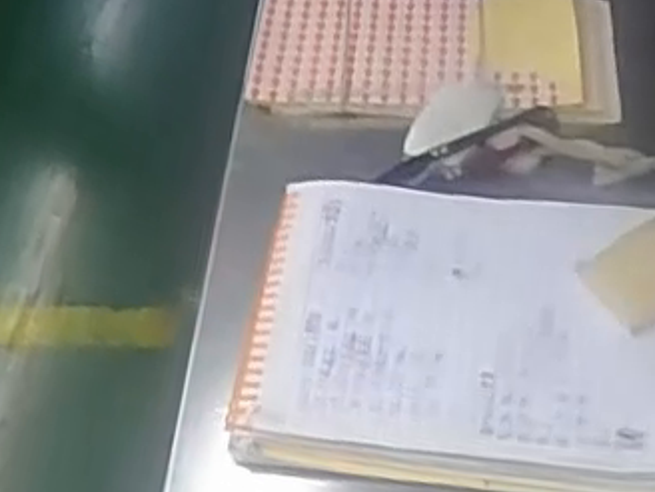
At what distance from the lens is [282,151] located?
2.080 feet

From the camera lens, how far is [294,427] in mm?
516

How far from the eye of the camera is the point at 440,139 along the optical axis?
2.041 feet

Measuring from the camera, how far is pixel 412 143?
625 millimetres

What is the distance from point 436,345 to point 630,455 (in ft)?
0.320

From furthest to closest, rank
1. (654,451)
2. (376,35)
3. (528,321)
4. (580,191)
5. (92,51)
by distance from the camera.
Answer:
(92,51)
(376,35)
(580,191)
(528,321)
(654,451)

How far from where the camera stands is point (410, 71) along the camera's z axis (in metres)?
0.658

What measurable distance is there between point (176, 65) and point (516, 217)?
15.08 inches

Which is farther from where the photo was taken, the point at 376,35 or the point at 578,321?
the point at 376,35

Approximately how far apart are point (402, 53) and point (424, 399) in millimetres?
223

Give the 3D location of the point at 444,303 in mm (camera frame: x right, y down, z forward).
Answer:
(53, 26, 557)

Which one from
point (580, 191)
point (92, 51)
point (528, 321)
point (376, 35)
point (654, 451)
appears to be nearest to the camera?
point (654, 451)

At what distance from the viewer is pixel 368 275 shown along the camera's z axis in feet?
1.863

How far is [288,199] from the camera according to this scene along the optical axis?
0.592 m

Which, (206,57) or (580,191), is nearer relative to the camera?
(580,191)

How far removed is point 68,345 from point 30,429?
46 millimetres

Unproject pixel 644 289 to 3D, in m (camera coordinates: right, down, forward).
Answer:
(0.144, 0.020, 0.554)

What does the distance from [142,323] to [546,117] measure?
0.229 m

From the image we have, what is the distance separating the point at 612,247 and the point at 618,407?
0.296 feet

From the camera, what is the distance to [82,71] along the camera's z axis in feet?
2.921

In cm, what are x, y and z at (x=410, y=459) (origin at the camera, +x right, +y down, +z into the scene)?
(3.4, 8.7, 50.1)

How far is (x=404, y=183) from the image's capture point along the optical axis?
1.993 feet

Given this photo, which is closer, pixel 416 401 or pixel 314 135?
pixel 416 401
